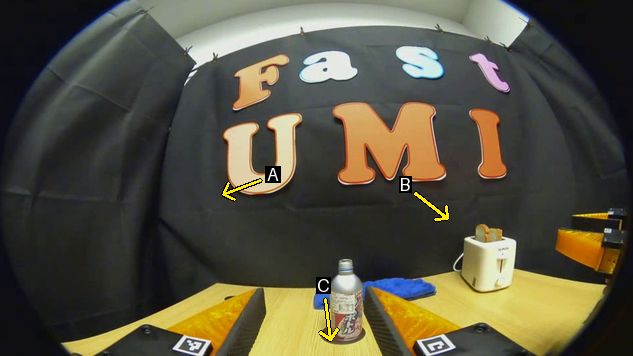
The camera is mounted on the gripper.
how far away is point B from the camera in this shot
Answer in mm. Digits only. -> 570
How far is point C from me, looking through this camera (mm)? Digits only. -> 277
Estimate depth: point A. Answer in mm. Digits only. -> 654
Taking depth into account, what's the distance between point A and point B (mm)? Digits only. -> 741
